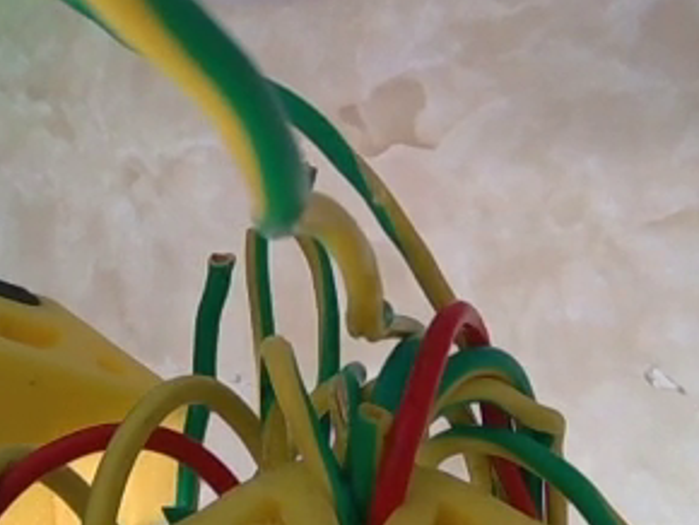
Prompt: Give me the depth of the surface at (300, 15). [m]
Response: 0.359 metres

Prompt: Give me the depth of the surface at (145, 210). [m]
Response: 0.426 metres

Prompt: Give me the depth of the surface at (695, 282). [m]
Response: 0.267 metres

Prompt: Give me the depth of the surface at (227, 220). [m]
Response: 0.392 metres

